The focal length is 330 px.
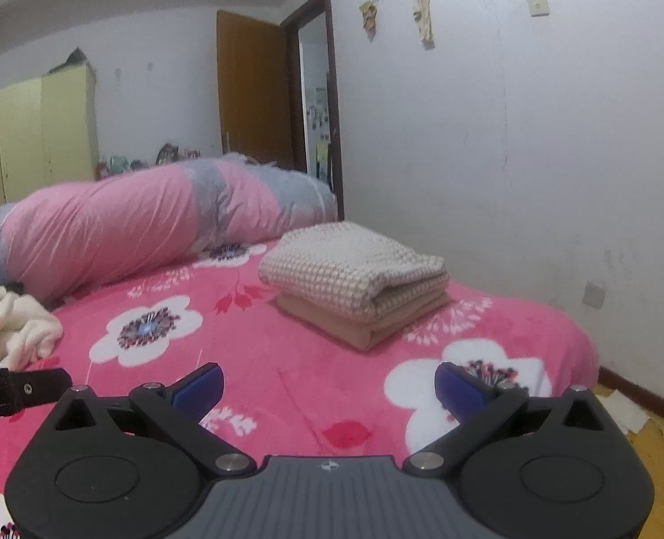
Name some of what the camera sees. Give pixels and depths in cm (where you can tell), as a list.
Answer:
- brown door (253, 88): 215.9 cm
- white wall (511, 160): 112.7 cm
- yellow wardrobe (39, 137)
- bed (288, 382): 43.6 cm

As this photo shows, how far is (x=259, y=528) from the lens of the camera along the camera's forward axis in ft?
0.127

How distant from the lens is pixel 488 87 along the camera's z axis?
110.2 centimetres

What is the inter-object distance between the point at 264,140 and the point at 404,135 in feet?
3.876

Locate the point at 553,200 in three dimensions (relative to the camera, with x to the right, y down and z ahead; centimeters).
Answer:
(81.3, -26.8, 101.6)

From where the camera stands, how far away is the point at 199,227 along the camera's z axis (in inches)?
35.70

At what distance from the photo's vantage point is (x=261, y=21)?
81.75 inches

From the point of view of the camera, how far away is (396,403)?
377mm

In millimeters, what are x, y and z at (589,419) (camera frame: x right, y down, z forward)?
(69, 39, 63)

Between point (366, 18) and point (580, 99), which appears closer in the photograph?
point (580, 99)

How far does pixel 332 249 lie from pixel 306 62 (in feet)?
8.648

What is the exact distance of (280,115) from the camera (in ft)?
7.960

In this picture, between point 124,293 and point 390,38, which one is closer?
point 124,293

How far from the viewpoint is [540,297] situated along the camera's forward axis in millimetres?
1154

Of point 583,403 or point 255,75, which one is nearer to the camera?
point 583,403

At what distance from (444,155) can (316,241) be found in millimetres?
1060

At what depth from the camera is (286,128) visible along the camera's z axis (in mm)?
2511

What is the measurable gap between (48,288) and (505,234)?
160.4 centimetres
